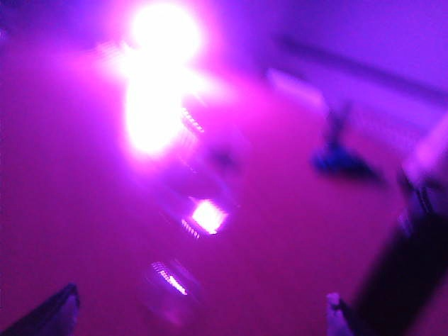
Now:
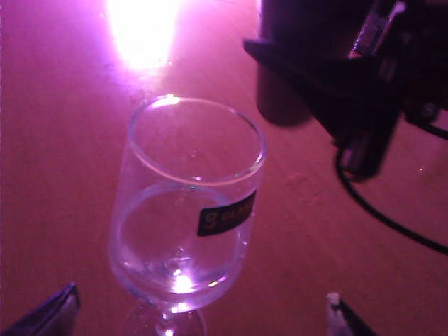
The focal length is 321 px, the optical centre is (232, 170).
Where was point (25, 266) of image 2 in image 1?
[88, 250]
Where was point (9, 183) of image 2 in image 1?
[76, 204]
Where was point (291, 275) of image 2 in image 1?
[274, 275]
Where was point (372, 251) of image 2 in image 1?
[335, 267]
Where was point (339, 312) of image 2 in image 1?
on the gripper
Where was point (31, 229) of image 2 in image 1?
[92, 230]
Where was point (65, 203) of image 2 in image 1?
[115, 219]
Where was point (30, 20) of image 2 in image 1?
[87, 109]
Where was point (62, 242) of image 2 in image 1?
[113, 239]
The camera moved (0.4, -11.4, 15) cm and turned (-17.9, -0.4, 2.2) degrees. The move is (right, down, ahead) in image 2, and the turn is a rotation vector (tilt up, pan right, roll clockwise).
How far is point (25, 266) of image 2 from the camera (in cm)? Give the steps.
Same point in image 1: (88, 250)
Lens distortion: small
Corrected for the turn = (88, 250) rotated by (17.9, 0.4, -2.2) degrees = (96, 153)
Parallax in y = 153 − 266 = -113 px
Pixels from centre = 153 − 170 = -17 px
Depth = (focal length × move down − pixels from centre × move ahead) / parallax = (321 × (-11.4) − (-17) × 15) / (-113) = (-3659.4 − (-255)) / (-113) = -3404.4 / (-113) = 30.1 cm
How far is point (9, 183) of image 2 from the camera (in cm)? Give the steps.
Same point in image 1: (76, 204)
Lens distortion: small
Corrected for the turn = (76, 204) rotated by (17.9, 0.4, -2.2) degrees = (76, 109)
Parallax in y = 109 − 183 = -74 px
Pixels from centre = 109 − 170 = -61 px
Depth = (focal length × move down − pixels from centre × move ahead) / parallax = (321 × (-11.4) − (-61) × 15) / (-74) = (-3659.4 − (-915)) / (-74) = -2744.4 / (-74) = 37.1 cm
